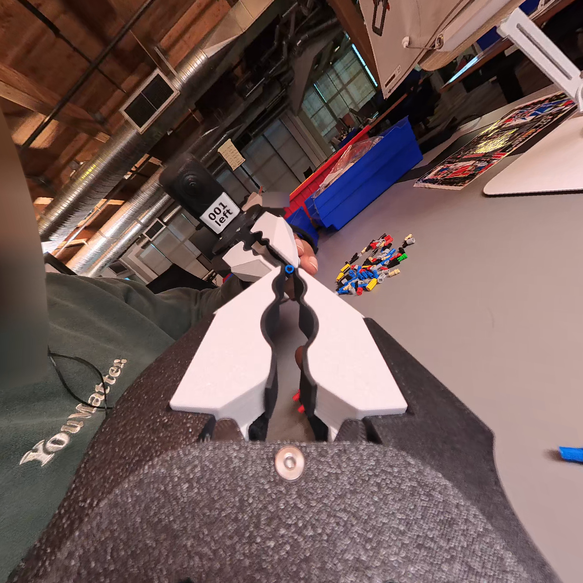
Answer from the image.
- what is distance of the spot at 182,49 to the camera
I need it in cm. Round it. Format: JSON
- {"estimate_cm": 338}
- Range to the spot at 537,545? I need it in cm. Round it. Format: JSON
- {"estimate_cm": 9}
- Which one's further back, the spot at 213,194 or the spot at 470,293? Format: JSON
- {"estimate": "spot at 213,194"}
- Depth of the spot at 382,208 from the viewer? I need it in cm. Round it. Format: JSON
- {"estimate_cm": 53}
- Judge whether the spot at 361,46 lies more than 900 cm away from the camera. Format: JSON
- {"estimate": false}
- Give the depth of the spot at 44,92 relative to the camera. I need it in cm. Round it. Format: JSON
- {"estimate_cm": 265}
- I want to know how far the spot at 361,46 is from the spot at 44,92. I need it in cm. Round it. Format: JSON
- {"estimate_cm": 405}
